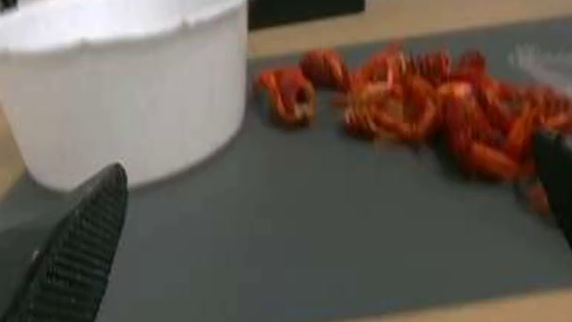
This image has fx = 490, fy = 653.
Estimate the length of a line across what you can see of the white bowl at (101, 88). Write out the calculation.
Actual size ~ 17.5 cm
Edges: (3, 109), (245, 58)
Apparent size = sqrt((245 - 3)**2 + (109 - 58)**2) = 247 px
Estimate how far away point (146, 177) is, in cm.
34.9
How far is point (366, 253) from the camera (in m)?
0.27
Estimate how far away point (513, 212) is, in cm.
27.8
